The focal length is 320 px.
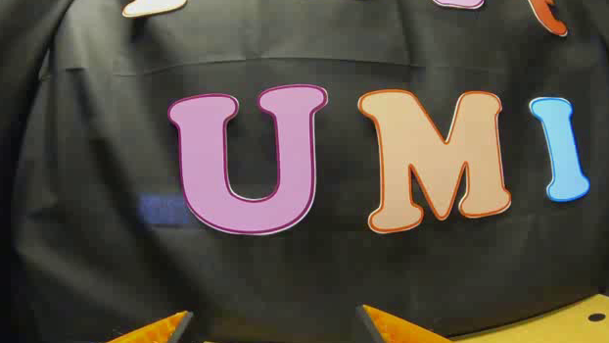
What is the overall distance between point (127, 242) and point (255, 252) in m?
0.28

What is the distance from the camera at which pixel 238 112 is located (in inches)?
23.93

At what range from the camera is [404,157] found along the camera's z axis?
0.59 meters

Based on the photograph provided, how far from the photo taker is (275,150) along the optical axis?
1.981 feet

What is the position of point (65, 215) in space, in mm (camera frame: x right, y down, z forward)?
(-523, 110, 538)

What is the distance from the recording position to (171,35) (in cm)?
63.4

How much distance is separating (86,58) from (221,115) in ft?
1.33

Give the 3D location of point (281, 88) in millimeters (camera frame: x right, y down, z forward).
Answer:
(-44, -187, 602)

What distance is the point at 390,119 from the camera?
602 millimetres

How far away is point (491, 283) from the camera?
1.853 ft

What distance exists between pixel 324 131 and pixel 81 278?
2.104ft

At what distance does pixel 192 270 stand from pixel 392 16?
79.8 cm

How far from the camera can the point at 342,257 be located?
585 mm

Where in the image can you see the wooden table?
(590, 340)

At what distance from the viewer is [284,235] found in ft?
1.92
